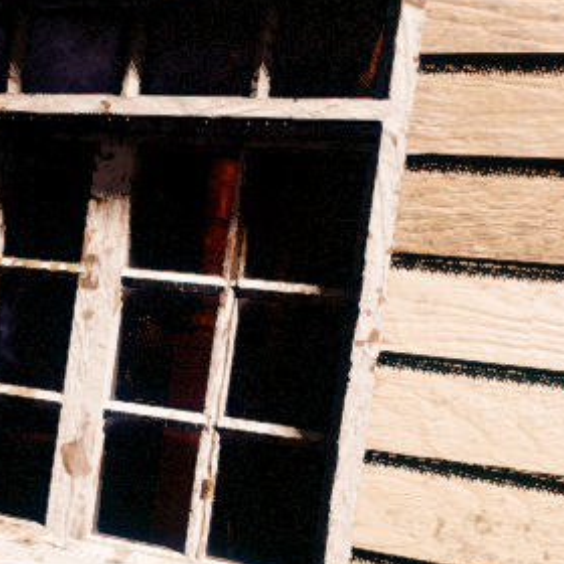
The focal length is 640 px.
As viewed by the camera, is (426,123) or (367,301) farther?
(426,123)

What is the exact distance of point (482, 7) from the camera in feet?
5.03

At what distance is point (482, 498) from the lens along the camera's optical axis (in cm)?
132

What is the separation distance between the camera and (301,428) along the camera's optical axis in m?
1.57

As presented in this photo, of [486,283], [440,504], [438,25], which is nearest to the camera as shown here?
[440,504]

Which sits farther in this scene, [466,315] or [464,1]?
[464,1]

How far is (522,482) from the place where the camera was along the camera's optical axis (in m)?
1.32

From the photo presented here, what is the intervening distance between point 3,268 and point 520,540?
1.40 meters

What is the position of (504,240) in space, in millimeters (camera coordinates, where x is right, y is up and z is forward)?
(454, 70, 1417)

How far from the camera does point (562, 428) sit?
1.33 meters

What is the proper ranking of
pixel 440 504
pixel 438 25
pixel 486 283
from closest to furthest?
pixel 440 504, pixel 486 283, pixel 438 25

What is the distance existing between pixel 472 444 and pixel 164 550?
2.51 ft

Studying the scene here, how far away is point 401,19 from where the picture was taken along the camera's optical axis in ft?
4.99

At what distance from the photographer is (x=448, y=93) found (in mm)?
1512

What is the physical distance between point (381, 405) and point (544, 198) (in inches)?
21.2

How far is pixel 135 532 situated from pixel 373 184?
4619 mm

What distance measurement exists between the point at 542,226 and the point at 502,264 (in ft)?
0.35

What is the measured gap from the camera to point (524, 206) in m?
1.43

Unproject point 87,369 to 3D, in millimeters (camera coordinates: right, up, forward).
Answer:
(-491, -226, 1568)

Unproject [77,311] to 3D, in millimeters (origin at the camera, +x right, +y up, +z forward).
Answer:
(-521, -82, 1603)

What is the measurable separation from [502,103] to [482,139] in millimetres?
86

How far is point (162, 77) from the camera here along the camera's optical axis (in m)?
1.84

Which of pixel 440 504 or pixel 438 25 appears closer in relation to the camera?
pixel 440 504
